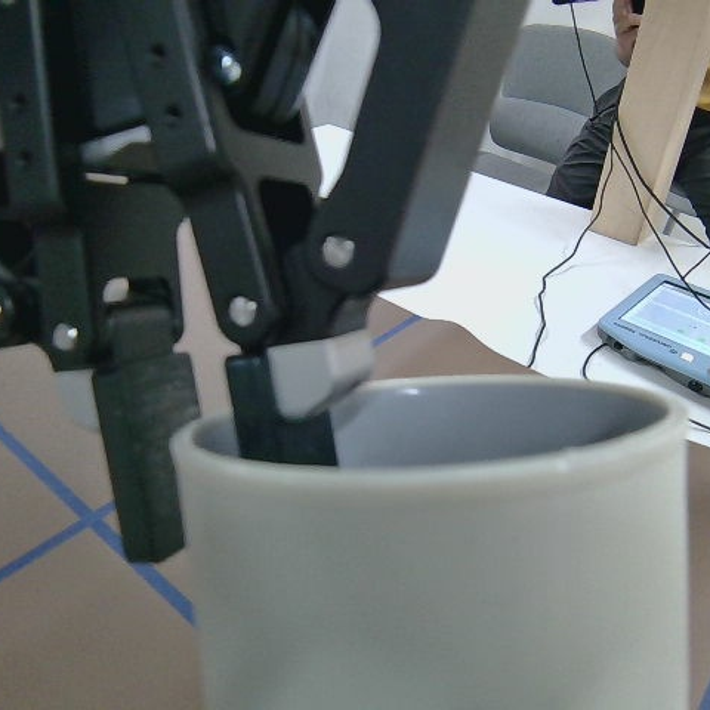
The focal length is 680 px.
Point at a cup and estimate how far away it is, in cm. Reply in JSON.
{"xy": [485, 558], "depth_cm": 9.6}
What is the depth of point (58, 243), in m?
0.13
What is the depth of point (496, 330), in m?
0.95
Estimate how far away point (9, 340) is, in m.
0.14
